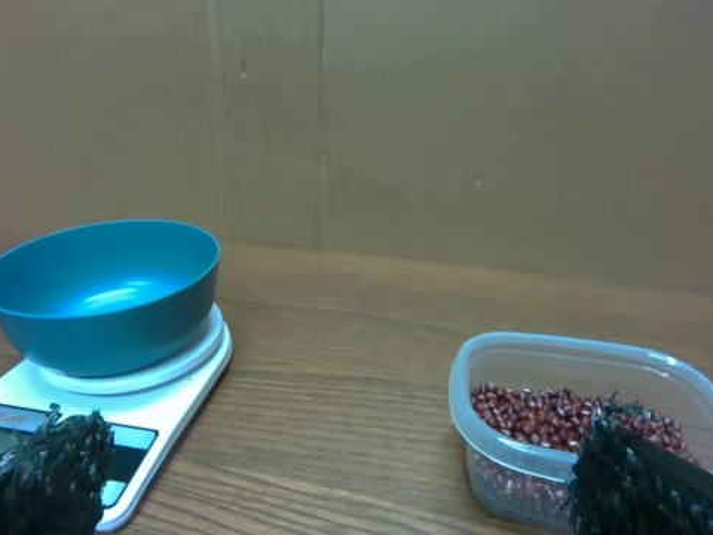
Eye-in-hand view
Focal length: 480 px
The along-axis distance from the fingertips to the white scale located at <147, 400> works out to 0.197 meters.
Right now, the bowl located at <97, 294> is 0.398 meters from the gripper tips.
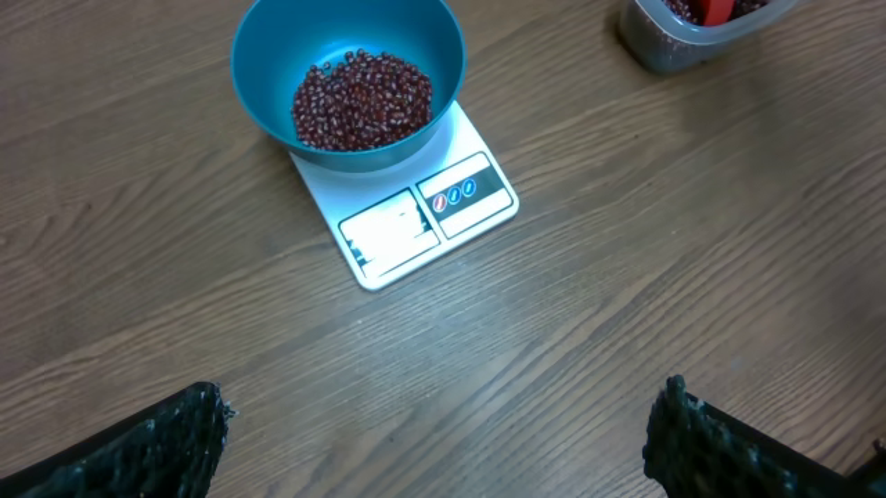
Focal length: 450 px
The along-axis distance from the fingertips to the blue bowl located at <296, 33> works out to 0.336 meters.
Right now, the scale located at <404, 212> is 0.288 meters from the gripper tips.
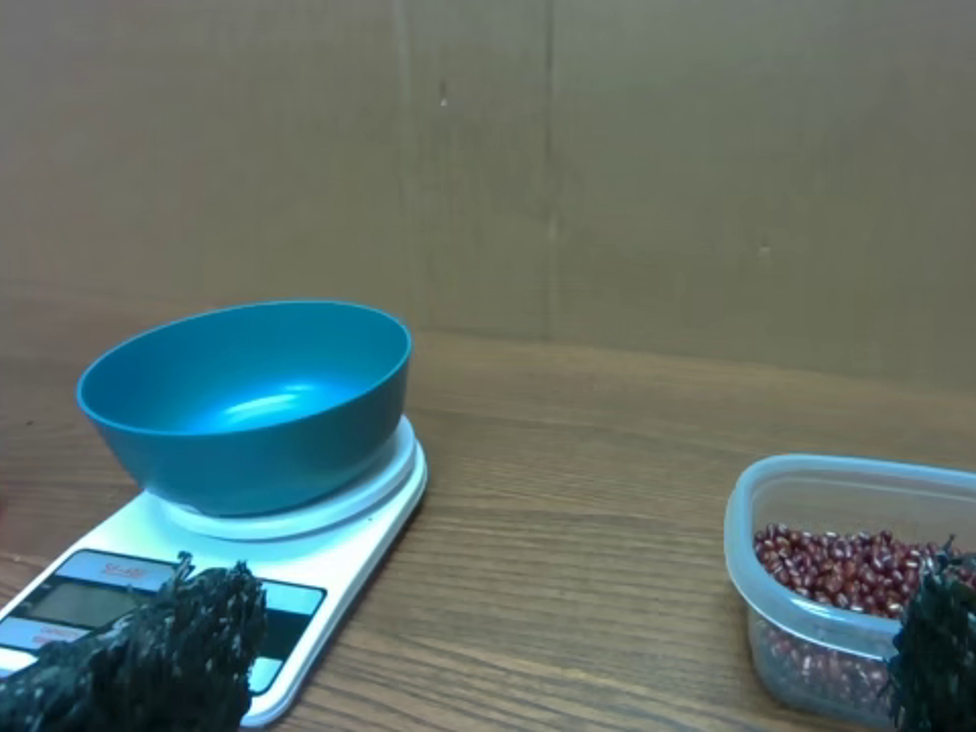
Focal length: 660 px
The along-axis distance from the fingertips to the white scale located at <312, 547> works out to 0.197 meters.
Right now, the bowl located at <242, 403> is 0.398 meters from the gripper tips.
